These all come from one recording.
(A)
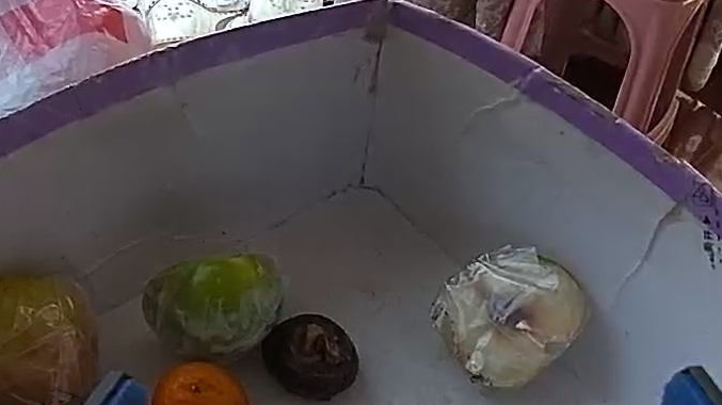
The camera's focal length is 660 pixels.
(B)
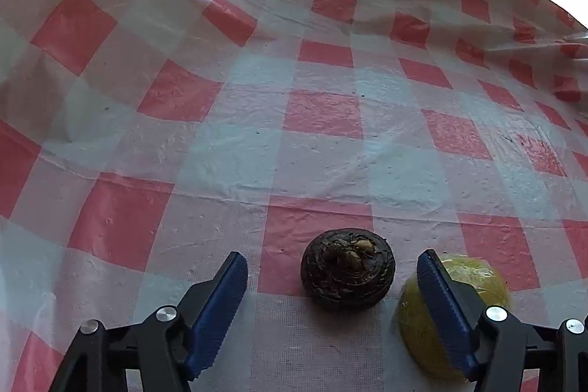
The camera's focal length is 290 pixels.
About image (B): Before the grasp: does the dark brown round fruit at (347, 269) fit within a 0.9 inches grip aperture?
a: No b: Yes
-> a: No
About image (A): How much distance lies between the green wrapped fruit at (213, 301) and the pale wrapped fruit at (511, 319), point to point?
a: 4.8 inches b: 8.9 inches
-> a: 4.8 inches
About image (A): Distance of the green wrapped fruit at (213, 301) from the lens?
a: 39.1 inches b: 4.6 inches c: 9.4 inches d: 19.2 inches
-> c: 9.4 inches
